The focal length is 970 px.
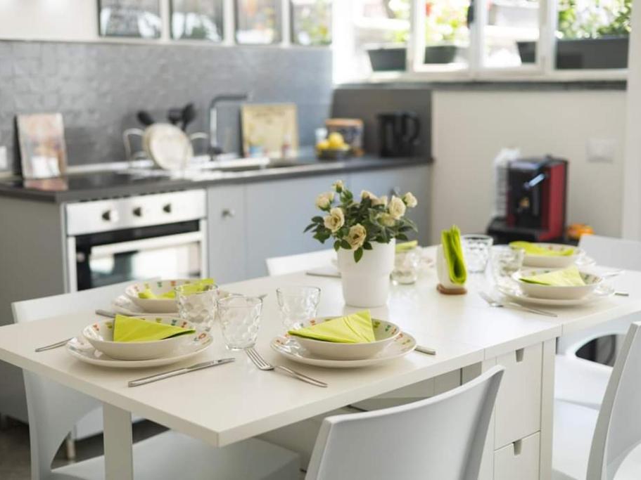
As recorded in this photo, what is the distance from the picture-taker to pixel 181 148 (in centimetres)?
448

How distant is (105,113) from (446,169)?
5.80ft

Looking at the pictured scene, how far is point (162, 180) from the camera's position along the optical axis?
151 inches

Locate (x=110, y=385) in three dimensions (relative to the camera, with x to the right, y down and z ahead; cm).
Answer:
(-38, 27, 177)

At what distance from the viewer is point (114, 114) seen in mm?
4362

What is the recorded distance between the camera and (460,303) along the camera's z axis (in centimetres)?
245

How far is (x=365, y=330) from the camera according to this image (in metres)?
1.99

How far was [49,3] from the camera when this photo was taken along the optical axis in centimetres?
405

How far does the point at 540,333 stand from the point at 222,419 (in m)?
0.90

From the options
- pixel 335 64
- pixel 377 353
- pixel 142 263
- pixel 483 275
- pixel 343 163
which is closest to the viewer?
pixel 377 353

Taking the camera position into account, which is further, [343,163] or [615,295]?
[343,163]

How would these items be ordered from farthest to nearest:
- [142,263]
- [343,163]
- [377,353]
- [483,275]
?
1. [343,163]
2. [142,263]
3. [483,275]
4. [377,353]

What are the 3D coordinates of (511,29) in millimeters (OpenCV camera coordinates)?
(928, -1023, 4697)

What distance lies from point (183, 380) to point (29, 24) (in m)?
2.65

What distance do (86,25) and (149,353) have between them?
2.69 m

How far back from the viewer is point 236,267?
4.11 metres

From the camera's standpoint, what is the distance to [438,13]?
4.99 meters

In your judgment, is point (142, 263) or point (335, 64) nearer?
point (142, 263)

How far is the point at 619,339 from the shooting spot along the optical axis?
3953 mm

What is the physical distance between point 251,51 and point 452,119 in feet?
3.55

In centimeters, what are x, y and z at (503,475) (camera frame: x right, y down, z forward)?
(42, 54, 222)

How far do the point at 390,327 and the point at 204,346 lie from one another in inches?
15.4
